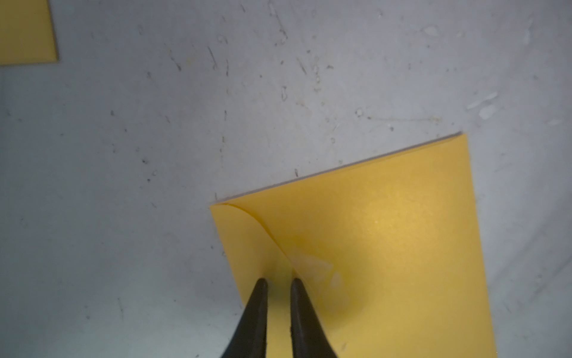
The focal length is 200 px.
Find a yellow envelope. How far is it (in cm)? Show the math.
Pixel: (370, 228)
Edges: (235, 279), (480, 245)
Span in the image = sqrt((480 - 235)^2 + (279 - 245)^2) = 247 px
True span ≈ 11.0 cm
Distance = focal length * true span / span in the image = 200 * 11.0 / 247 = 8.9 cm
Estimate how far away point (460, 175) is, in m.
0.081
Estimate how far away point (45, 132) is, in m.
0.097
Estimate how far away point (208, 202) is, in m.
0.095
